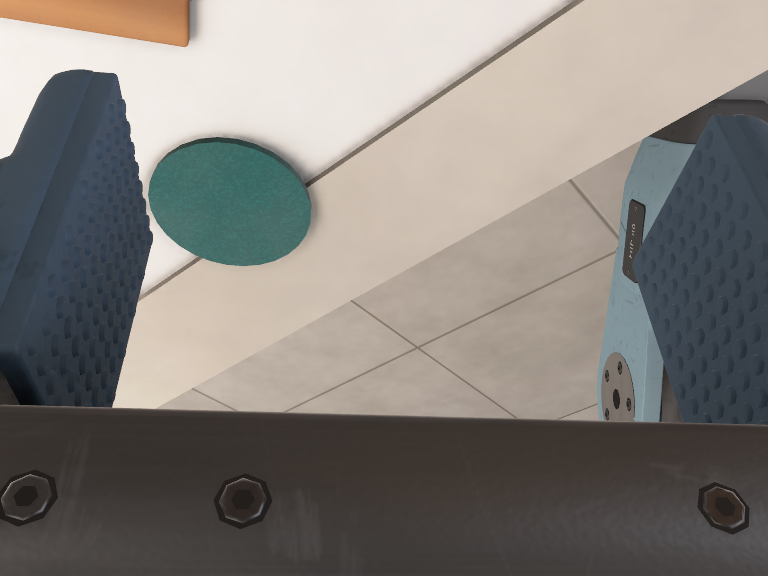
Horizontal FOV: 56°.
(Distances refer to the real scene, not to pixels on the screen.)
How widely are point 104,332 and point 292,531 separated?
59mm

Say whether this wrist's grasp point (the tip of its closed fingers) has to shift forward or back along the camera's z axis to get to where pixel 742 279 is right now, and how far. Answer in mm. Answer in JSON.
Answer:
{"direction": "back", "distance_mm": 20}

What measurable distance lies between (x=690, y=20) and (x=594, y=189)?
1191mm

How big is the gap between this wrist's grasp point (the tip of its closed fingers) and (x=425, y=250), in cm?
36.1

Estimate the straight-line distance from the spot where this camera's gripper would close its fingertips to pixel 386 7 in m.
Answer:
0.260

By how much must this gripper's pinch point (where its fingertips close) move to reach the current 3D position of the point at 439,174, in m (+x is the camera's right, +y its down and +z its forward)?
(0.029, -0.049, 0.309)

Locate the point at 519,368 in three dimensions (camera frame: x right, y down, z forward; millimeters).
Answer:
(379, 225, 2034)

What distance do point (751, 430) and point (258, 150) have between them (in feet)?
1.230

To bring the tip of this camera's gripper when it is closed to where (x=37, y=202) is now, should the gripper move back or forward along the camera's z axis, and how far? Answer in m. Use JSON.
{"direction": "back", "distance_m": 0.039}

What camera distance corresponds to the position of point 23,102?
0.396 m

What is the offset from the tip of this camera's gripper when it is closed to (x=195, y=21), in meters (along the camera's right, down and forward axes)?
(-0.099, -0.114, 0.233)

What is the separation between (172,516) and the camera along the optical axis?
0.061m

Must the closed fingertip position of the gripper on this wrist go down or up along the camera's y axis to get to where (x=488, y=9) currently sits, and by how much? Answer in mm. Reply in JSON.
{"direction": "up", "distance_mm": 120}

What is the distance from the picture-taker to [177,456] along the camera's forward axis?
0.210 ft

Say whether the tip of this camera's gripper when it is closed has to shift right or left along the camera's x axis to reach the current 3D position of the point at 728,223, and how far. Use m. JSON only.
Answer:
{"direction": "right", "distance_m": 0.048}

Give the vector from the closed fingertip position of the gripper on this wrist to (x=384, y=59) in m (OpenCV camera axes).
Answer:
(-0.005, -0.101, 0.253)

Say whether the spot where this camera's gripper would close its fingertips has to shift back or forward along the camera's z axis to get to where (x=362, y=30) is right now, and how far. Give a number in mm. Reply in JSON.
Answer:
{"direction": "forward", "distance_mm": 240}

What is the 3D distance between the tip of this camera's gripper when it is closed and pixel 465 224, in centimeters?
34.6

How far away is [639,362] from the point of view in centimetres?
77.1

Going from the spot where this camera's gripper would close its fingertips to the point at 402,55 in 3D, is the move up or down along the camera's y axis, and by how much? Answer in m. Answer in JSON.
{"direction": "up", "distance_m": 0.103}
